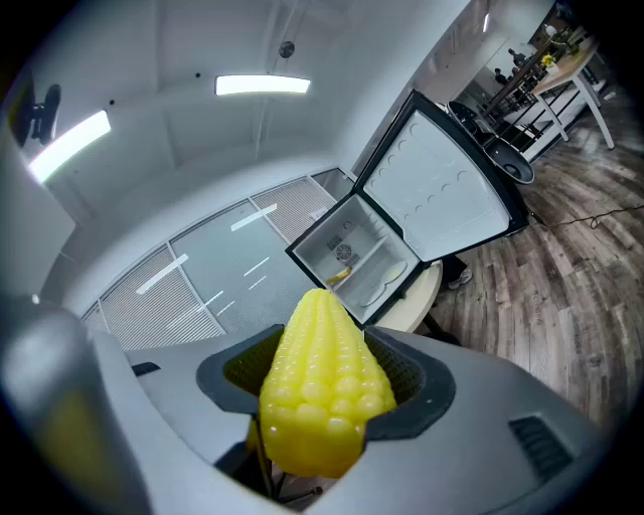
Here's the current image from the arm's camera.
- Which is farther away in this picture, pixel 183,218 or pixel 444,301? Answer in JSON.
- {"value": "pixel 183,218"}
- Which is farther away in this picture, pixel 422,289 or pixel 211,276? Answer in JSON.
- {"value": "pixel 211,276"}
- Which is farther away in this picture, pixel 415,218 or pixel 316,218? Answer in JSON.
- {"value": "pixel 316,218"}
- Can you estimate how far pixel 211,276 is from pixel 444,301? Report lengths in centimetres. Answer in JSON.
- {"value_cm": 225.8}
